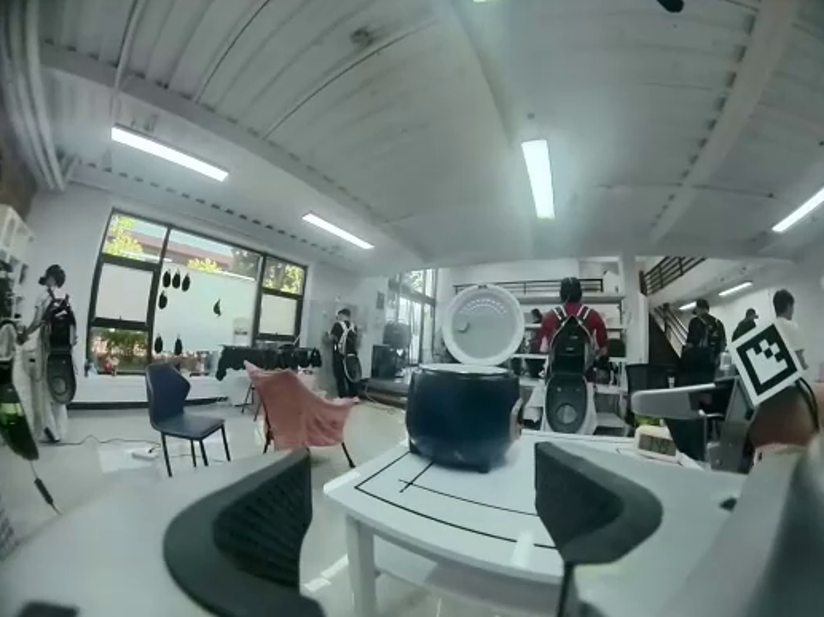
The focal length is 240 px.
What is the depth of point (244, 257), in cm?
328.5
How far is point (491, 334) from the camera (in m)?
0.740
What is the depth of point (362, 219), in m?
2.959
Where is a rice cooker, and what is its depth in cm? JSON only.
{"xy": [464, 407], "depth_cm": 48.7}
